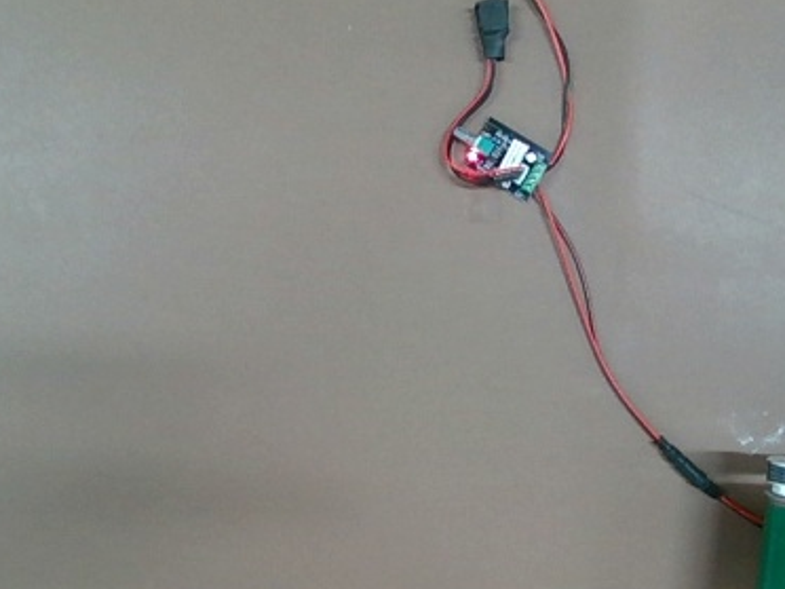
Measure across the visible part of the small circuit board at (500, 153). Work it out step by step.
Physical size: about 4.9 cm
Opposite edges: (475, 136), (538, 178)
Size in the image = sqrt((538 - 475)^2 + (178 - 136)^2) = 76 px
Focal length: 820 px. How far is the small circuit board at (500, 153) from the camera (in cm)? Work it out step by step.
Distance = focal length * physical size / size in the image = 820 * 4.9 / 76 = 52.9 cm
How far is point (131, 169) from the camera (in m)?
0.539
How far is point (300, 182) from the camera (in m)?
0.541
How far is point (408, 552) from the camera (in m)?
0.574
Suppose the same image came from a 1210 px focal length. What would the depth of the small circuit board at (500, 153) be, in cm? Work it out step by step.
Distance = focal length * physical size / size in the image = 1210 * 4.9 / 76 = 78.0 cm
